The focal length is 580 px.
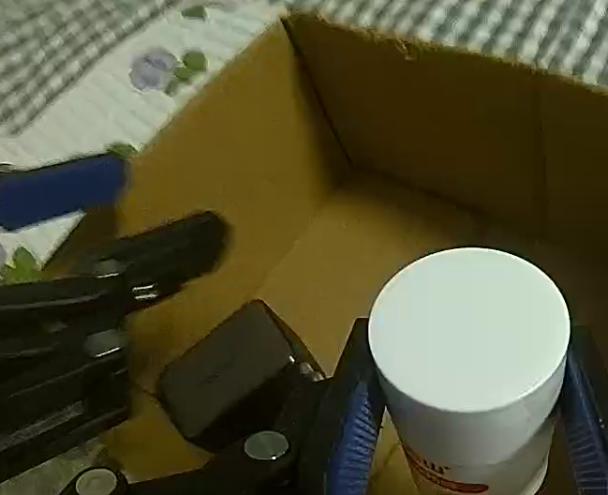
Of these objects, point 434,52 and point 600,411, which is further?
point 434,52

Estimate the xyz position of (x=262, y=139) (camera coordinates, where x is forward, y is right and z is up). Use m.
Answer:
(0.279, -0.021, 0.052)

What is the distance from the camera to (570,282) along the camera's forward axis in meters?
0.247

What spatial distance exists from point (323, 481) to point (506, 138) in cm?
18.4

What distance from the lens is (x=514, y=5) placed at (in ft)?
1.208

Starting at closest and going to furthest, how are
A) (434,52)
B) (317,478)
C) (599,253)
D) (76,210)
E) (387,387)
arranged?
(317,478)
(387,387)
(76,210)
(434,52)
(599,253)

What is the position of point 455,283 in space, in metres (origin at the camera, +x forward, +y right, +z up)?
(0.104, 0.028, -0.007)

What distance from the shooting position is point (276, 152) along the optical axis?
0.944 ft

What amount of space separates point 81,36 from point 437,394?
0.462 metres

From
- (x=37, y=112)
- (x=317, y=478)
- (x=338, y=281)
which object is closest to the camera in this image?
(x=317, y=478)

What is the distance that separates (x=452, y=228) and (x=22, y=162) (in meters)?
0.311

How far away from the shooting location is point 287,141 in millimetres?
290

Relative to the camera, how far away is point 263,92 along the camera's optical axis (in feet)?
0.871

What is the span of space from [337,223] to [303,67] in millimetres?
88

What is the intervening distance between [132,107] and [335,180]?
188 mm

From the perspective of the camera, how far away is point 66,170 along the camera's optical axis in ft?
0.597

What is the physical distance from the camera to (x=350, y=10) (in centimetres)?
41.4

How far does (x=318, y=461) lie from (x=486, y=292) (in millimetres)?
45

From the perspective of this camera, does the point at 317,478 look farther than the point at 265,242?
No

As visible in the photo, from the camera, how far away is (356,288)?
29.2cm

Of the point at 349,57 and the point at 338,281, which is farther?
the point at 338,281

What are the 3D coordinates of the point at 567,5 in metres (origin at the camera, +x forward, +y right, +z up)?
(0.354, 0.181, 0.174)

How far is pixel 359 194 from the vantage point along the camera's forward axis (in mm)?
322
